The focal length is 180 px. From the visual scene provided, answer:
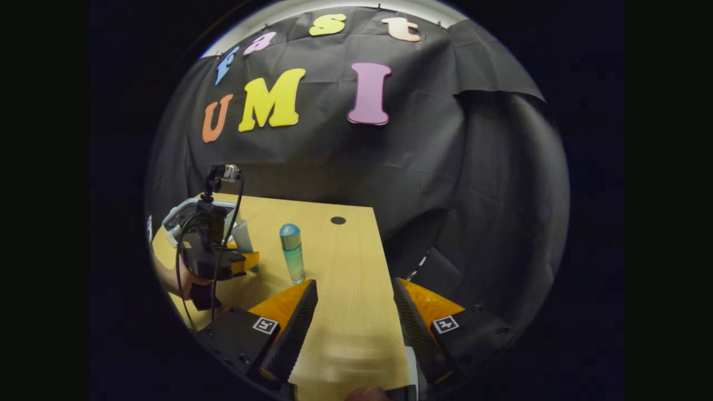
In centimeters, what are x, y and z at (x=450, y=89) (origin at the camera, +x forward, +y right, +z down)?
(52.7, 41.1, -56.6)

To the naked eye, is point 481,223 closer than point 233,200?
Yes

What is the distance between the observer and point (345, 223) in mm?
560

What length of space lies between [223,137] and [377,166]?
792 millimetres

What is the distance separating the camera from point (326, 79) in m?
0.53

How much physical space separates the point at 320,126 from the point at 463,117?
0.60m

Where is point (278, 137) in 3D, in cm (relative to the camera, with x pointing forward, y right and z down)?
(63.2, -32.4, -30.8)

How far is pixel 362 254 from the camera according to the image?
41.5 centimetres

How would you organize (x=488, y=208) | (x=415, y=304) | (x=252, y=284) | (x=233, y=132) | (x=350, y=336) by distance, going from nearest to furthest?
(x=415, y=304) < (x=350, y=336) < (x=252, y=284) < (x=488, y=208) < (x=233, y=132)

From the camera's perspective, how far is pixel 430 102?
1.825 feet

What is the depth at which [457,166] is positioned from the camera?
651mm

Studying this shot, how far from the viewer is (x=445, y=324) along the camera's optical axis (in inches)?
2.53

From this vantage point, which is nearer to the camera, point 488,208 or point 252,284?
point 252,284

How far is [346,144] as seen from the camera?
0.62 m

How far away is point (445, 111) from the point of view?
0.57 meters

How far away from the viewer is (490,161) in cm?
50.5

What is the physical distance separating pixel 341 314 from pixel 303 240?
257mm

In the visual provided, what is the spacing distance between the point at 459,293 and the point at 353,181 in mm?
722

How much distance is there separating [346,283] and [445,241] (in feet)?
1.94

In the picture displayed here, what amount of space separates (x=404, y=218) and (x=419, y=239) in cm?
15.0

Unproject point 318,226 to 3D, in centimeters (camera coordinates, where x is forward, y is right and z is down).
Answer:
(52.9, -11.6, 7.9)

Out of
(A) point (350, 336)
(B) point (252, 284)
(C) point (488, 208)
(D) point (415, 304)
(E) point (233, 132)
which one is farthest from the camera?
(E) point (233, 132)

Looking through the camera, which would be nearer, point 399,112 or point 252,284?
point 252,284
